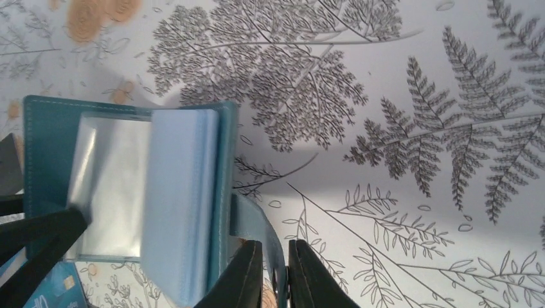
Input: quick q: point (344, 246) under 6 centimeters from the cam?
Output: No
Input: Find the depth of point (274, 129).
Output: About 14.9 centimeters
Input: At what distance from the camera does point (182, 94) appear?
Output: About 17.4 centimeters
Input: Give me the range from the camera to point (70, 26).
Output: About 21.8 centimeters
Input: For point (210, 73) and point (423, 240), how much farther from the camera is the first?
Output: About 4.5 centimeters
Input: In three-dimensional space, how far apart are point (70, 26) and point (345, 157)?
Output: About 23.9 centimeters
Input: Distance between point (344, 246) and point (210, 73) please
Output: About 12.3 centimeters
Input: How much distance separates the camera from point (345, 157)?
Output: About 13.4 centimeters
